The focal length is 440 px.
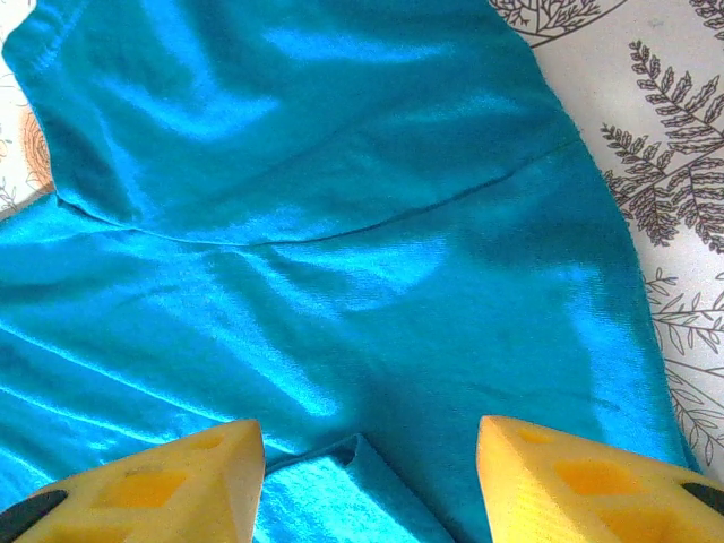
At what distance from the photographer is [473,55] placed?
4.91 inches

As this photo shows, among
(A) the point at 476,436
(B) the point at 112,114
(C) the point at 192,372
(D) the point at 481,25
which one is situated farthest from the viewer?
(C) the point at 192,372

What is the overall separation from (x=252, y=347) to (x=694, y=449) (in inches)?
6.12

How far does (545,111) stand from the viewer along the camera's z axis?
0.401 feet

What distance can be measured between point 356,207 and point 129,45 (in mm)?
113

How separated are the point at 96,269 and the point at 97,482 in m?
0.169

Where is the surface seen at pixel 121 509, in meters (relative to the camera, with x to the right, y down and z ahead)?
(-0.033, 0.033, 0.060)

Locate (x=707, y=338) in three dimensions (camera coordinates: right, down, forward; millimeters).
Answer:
(97, 19, 124)

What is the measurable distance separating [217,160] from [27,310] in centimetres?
14.8

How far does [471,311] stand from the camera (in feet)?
0.473

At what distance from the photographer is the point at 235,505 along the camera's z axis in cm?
7.6

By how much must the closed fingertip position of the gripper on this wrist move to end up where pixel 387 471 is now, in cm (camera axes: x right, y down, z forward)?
(0.7, 4.0, 7.4)

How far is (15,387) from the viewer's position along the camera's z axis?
251 millimetres

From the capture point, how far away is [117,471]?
2.72 inches

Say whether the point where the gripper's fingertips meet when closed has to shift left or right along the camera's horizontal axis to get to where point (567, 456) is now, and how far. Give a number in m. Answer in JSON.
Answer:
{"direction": "right", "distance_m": 0.032}

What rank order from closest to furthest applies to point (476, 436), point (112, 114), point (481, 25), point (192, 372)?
point (481, 25)
point (476, 436)
point (112, 114)
point (192, 372)

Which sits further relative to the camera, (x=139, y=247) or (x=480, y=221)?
(x=139, y=247)

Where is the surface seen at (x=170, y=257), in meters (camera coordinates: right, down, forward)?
(-0.083, -0.006, 0.188)

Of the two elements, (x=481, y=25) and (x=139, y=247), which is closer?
(x=481, y=25)

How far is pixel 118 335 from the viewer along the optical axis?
0.213 m

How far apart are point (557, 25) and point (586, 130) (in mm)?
29

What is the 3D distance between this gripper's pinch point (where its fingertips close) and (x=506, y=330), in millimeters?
68

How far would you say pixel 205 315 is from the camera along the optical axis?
0.188 meters

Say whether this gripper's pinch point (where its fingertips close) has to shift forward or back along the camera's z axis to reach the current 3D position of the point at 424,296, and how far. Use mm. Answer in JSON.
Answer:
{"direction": "forward", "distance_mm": 56}

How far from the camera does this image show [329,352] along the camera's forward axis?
169 mm

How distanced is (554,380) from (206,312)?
0.137 meters

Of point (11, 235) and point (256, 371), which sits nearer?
point (256, 371)
